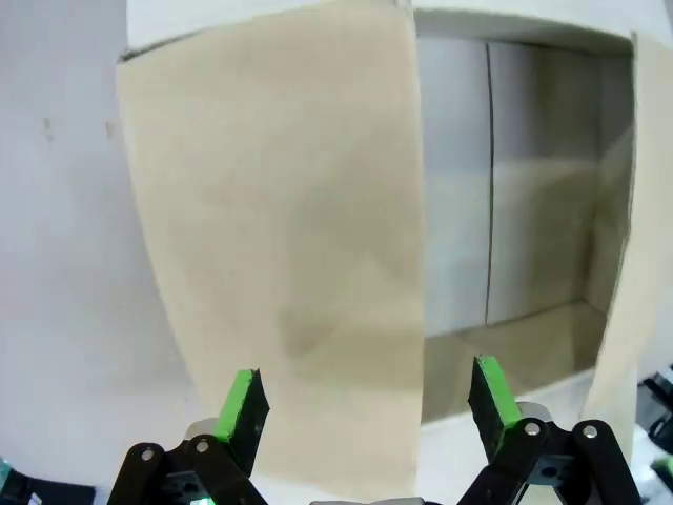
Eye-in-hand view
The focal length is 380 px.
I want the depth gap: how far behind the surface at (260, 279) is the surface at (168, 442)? 18.9 cm
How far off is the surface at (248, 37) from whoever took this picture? 11.9 cm
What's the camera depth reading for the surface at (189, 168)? 14.4 cm
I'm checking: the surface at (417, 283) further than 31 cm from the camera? no
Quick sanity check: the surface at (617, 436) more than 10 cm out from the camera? yes
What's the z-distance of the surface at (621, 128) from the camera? 24.9 cm
